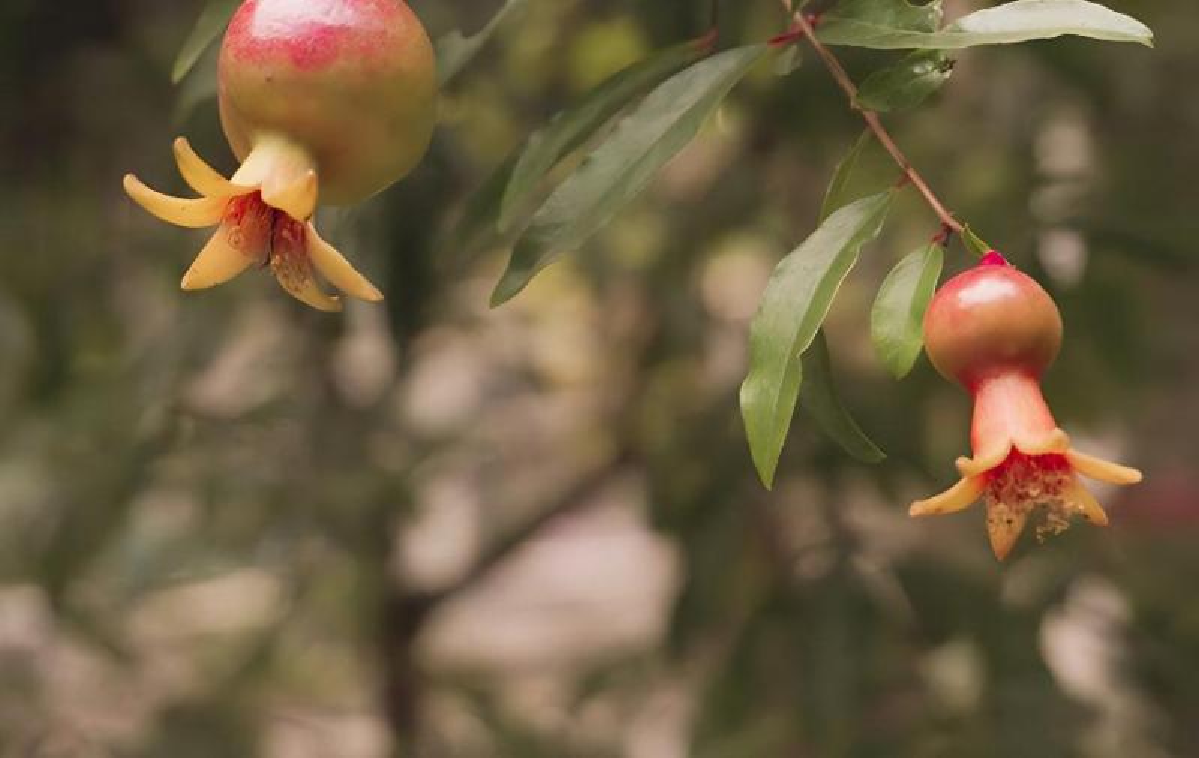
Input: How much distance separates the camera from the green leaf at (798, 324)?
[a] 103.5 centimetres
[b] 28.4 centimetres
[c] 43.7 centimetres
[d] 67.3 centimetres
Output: c
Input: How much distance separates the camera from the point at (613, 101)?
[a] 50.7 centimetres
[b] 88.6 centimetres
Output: a
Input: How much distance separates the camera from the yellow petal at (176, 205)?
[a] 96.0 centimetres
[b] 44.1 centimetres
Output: b
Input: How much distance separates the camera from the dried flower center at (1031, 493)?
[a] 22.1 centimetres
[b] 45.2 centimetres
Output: b
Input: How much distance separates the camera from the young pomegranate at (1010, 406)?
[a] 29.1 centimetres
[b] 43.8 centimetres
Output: b
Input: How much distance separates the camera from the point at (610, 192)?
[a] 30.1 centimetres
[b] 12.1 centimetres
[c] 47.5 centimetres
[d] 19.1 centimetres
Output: c
